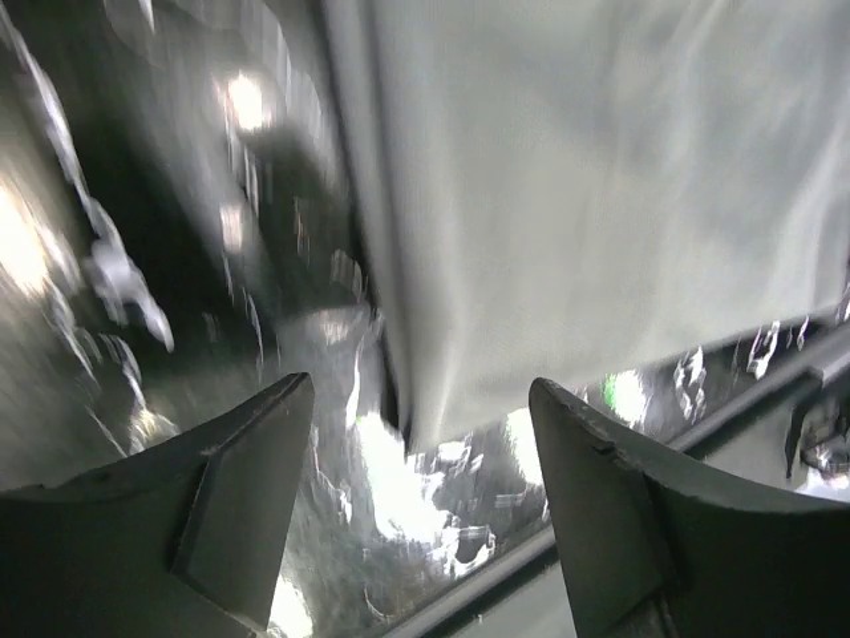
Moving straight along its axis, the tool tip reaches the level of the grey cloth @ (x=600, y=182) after 7 cm.
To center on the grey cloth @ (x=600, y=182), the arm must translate right.
